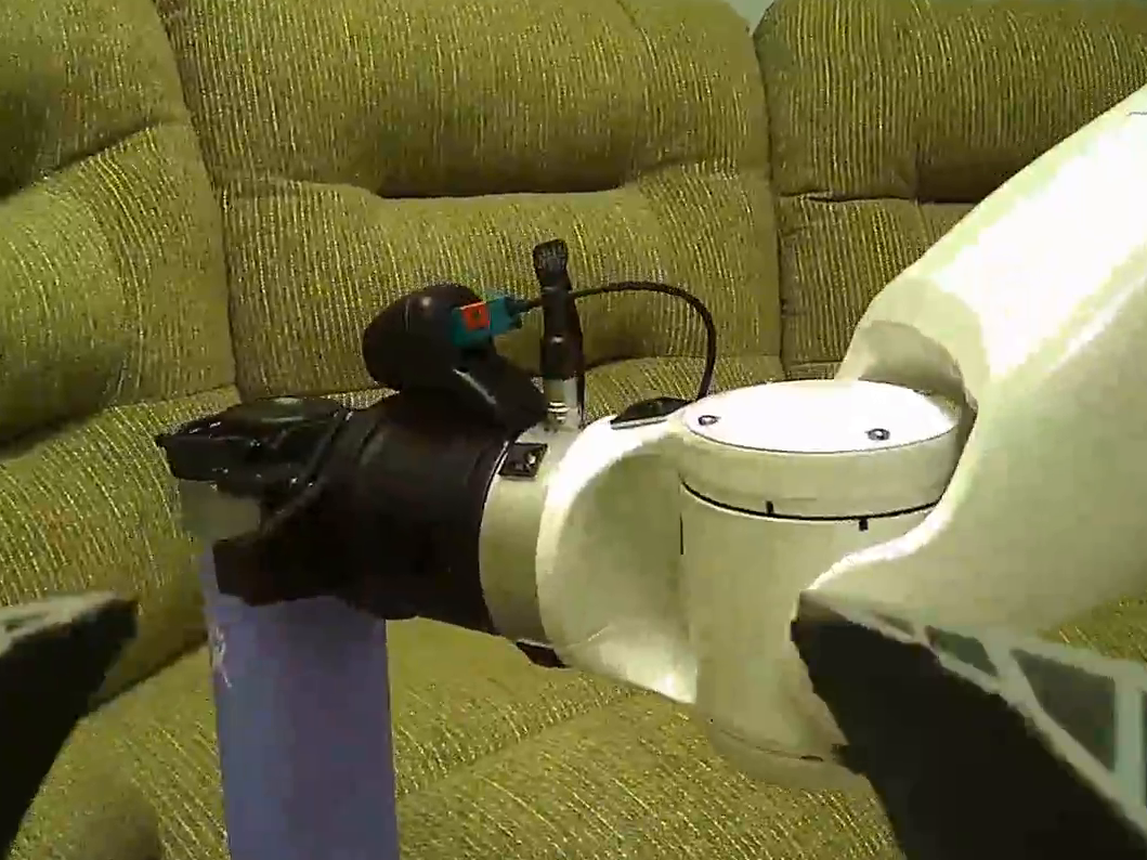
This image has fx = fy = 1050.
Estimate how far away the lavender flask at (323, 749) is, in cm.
42.6
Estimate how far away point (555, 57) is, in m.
1.205
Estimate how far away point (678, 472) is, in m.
0.288
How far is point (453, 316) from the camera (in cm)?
34.9
